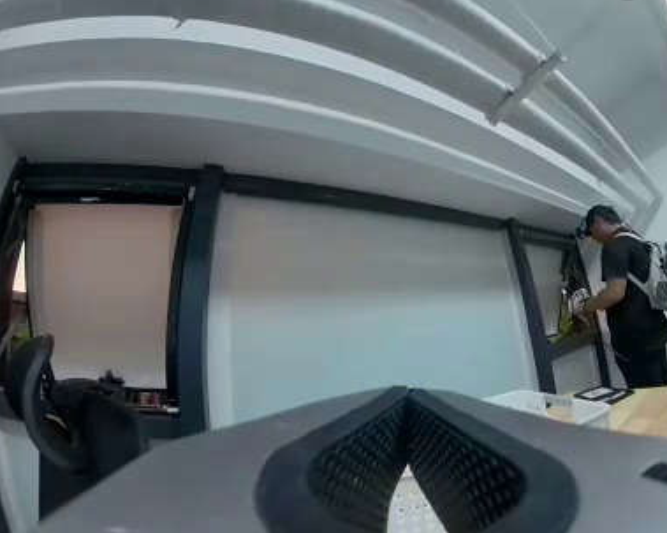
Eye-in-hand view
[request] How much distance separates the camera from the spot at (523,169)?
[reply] 48.3 inches
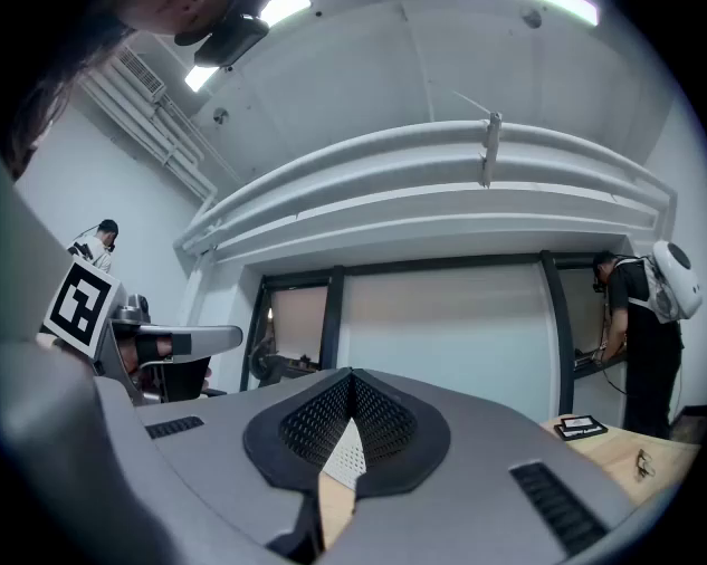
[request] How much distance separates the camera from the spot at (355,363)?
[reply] 46.1 inches
